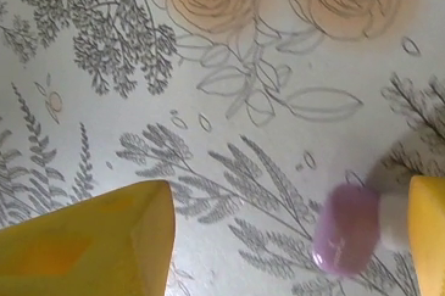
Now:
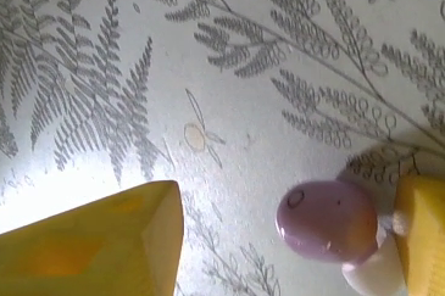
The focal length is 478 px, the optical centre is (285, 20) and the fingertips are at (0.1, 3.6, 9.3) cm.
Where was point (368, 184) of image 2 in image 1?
out of view
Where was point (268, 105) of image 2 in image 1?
[227, 246]
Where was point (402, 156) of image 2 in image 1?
[332, 283]
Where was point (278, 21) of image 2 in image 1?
[230, 181]
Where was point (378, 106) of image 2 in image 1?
[311, 246]
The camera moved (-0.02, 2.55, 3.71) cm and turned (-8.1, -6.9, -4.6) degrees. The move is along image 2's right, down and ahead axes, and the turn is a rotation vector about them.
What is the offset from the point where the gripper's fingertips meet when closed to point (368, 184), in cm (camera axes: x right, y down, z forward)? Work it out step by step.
In image 1: out of view, so can't triangulate
Depth by eye ≈ 9.9 cm
Right of the camera = (x - centre x) × depth / focal length = (368 - 285) × 9.9 / 478 = 1.7 cm
Down from the camera = (y - centre y) × depth / focal length = (184 - 20) × 9.9 / 478 = 3.4 cm
Offset = (right, down, depth) - fingertips = (1.7, 3.4, 9.9) - (0.1, 3.6, 9.3) = (1.6, -0.2, 0.6) cm
Between the fingers? maybe
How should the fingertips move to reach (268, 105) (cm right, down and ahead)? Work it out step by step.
In image 1: (227, 246)
Lens distortion: small
With the camera's turn undone = (227, 246) rotated by (8.1, 6.9, 4.6) degrees = (272, 164)
Disparity in y = 164 - 105 = 59 px
Pixels from centre = 164 - 20 = 144 px
Depth = (focal length × move down - pixels from centre × move ahead) / disparity = (478 × 2.55 - 144 × 3.71) / 59 = (1218.9 - 534.24) / 59 = 684.66 / 59 = 11.6 cm
Right of the camera = (x - centre x) × depth / focal length = (268 - 285) × 11.6 / 478 = -0.4 cm
Down from the camera = (y - centre y) × depth / focal length = (105 - 20) × 11.6 / 478 = 2.1 cm
Offset = (right, down, depth) - fingertips = (-0.4, 2.1, 11.6) - (0.1, 3.6, 9.3) = (-0.5, -1.5, 2.3) cm
Between the fingers? no
